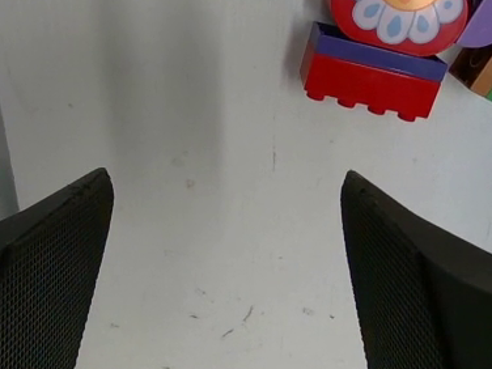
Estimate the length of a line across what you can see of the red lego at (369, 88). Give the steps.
Real size: about 6.6 cm
Edges: (301, 68), (430, 107)
Size in pixels = sqrt((430 - 301)^2 + (107 - 68)^2) = 135 px
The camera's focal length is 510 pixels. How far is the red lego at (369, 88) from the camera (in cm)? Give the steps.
Distance from the camera = focal length * real size / size in pixels = 510 * 6.6 / 135 = 24.9 cm
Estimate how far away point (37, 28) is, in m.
0.27
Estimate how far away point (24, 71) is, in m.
0.28
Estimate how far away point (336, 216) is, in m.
0.31
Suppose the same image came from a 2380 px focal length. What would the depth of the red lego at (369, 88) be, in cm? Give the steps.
Distance from the camera = focal length * real size / size in pixels = 2380 * 6.6 / 135 = 116.4 cm
